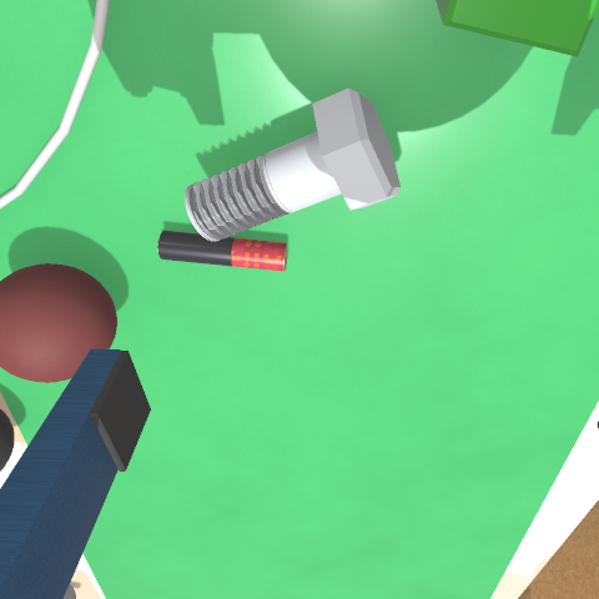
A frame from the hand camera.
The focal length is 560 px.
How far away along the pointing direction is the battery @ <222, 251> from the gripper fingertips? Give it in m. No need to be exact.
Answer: Approx. 0.08 m
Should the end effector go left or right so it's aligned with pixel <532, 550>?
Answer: Right
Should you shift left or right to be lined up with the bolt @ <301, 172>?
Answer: Left
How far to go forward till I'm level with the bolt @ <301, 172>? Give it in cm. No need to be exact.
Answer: Approx. 7 cm
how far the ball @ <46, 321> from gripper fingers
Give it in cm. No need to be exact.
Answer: Approx. 13 cm
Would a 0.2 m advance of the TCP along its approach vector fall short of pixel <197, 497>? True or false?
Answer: False
